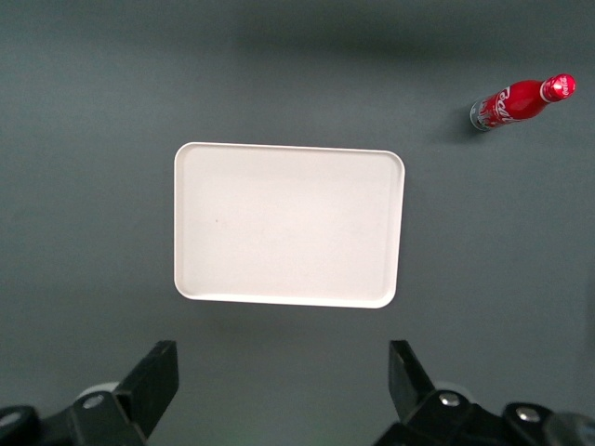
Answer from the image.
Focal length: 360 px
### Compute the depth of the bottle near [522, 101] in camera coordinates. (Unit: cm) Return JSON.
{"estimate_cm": 45.4}

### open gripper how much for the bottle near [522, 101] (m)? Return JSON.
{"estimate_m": 0.048}

